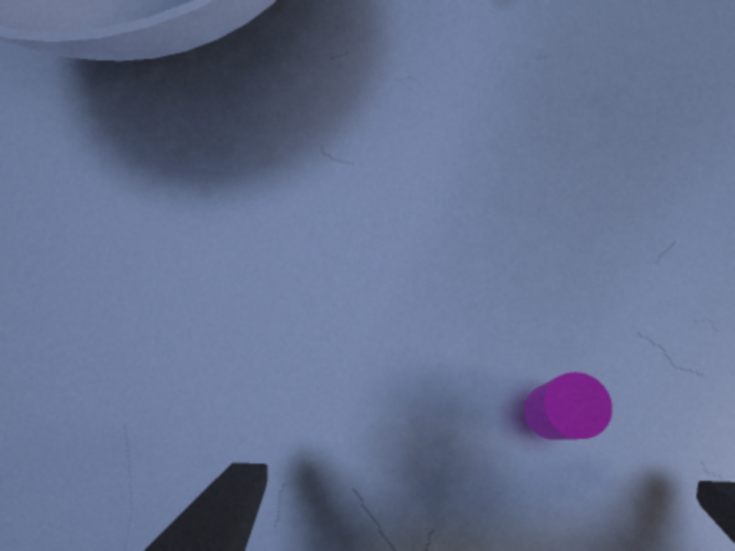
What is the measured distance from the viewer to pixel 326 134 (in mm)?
172

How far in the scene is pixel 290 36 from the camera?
7.24 inches

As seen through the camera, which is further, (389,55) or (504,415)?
(389,55)

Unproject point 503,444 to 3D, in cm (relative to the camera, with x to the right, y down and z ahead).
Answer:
(3.4, 4.3, 14.0)

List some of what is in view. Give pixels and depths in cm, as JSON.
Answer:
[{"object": "cap", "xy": [569, 408], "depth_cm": 11.5}]

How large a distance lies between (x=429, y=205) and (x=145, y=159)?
92mm

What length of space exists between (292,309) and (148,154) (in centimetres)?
7.2

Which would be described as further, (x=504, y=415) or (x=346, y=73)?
(x=346, y=73)

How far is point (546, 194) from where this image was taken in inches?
6.22

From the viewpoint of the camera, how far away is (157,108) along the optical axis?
0.595 ft

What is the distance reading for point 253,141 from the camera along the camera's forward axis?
17.4cm

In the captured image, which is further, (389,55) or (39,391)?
(389,55)

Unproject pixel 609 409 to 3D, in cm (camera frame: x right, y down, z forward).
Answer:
(5.0, 2.8, 11.4)

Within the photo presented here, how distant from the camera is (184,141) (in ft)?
0.579

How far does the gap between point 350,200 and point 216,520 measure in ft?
0.319

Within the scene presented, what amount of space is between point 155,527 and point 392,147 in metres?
0.124

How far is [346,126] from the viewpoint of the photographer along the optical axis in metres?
0.172

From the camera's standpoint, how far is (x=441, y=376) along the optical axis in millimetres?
147
